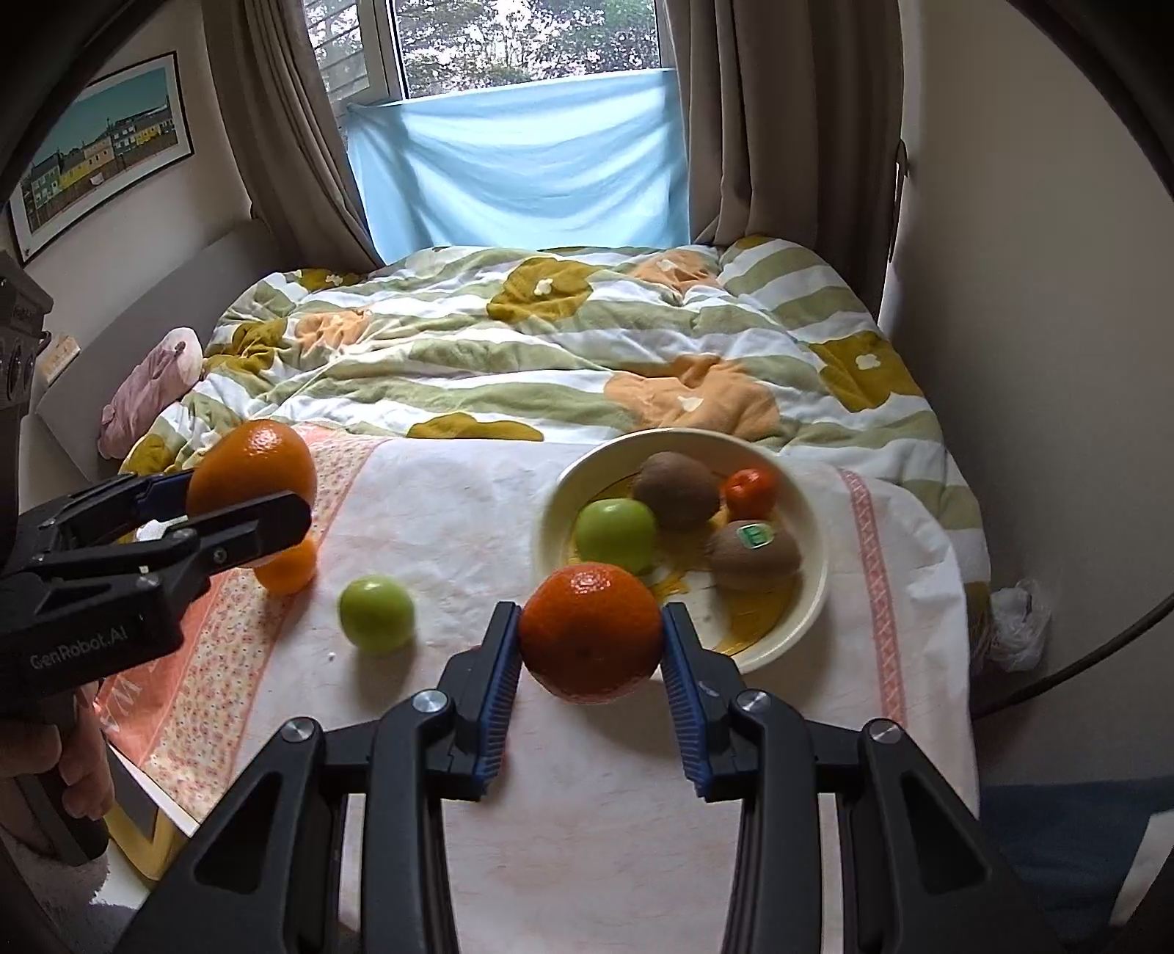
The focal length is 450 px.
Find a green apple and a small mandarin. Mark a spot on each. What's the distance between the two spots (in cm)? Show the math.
Green apple: pixel (615, 535), depth ≈ 27.1 cm
Small mandarin: pixel (750, 491), depth ≈ 29.6 cm
Gap across the image ≈ 9.9 cm
Depth gap = 29.6 − 27.1 = 2.5 cm
Straight-line distance = √(gap across the image² + depth gap²) = √(9.9² + 2.5²) = 10.2 cm
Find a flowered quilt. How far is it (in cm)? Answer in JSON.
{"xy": [588, 353], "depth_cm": 79.1}
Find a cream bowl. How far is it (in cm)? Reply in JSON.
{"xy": [808, 588], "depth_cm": 25.9}
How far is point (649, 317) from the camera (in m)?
0.776
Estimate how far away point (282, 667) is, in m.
0.274
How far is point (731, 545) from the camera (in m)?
0.264
